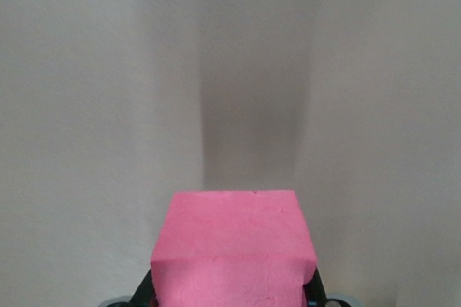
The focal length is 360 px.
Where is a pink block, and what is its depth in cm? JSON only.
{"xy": [234, 259], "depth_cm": 13.0}
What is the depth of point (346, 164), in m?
0.258
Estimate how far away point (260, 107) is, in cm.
23.6
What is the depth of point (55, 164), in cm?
22.4
